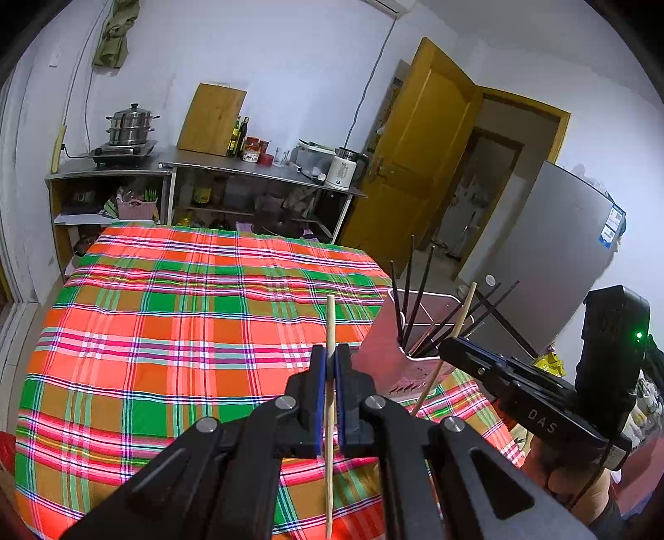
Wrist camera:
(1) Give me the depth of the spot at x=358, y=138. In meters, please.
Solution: Approx. 1.66 m
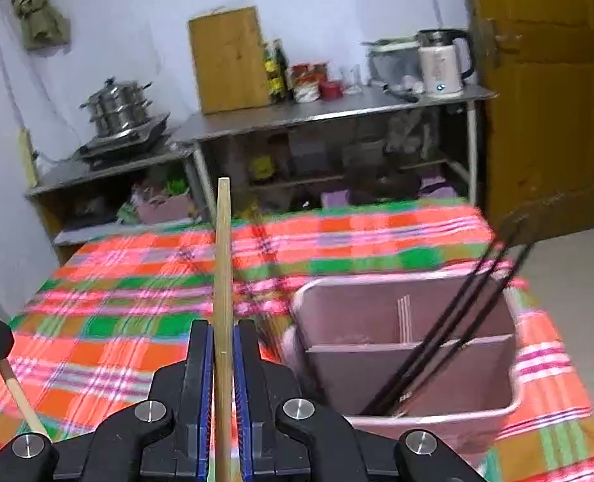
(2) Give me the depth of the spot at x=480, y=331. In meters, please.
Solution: Approx. 0.26 m
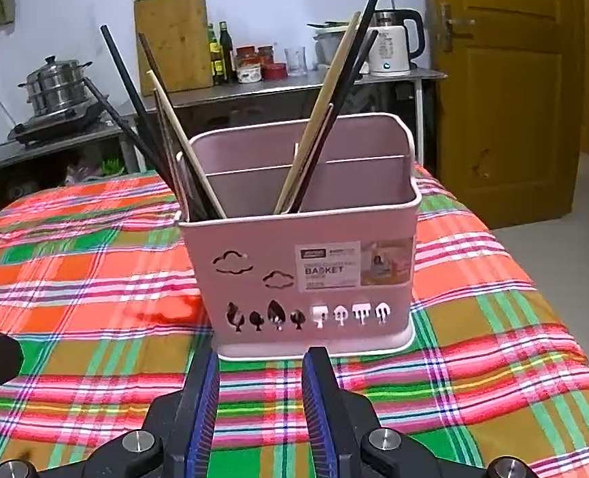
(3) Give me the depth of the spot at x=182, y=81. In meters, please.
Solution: Approx. 1.58 m
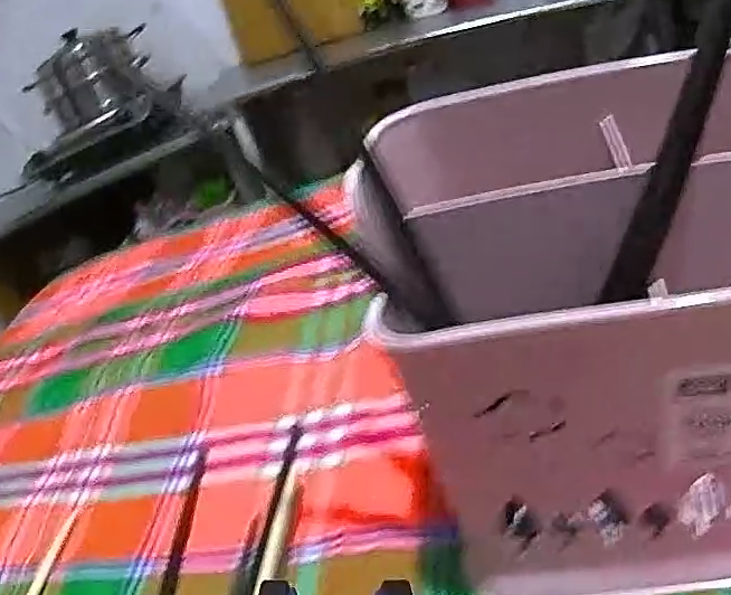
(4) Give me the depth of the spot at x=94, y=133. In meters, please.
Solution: Approx. 1.33 m
